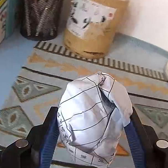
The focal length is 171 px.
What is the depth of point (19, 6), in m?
0.300
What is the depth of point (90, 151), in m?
0.094
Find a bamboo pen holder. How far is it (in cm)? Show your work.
Location: (93, 25)
Endpoints: (69, 14), (118, 27)
Span in pixels = sqrt((118 - 69)^2 + (27 - 14)^2) = 51 px
Real span ≈ 8.9 cm
Distance = focal length * real span / span in pixels = 171 * 8.9 / 51 = 29.8 cm
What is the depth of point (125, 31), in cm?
39.6
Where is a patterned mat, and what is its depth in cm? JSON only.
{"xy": [43, 87], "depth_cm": 23.1}
